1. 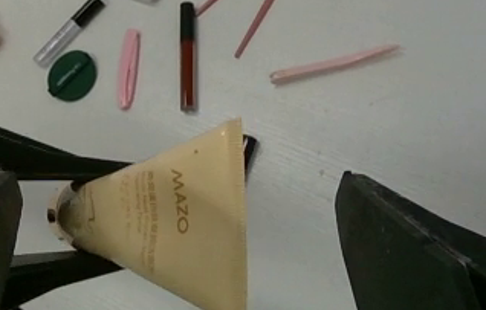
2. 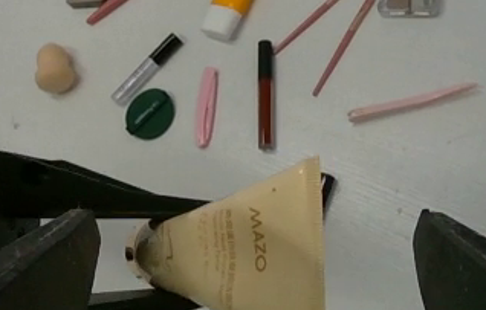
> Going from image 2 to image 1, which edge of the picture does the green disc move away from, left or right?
right
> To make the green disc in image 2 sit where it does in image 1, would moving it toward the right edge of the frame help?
no
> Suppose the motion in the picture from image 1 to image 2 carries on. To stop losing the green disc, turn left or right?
right
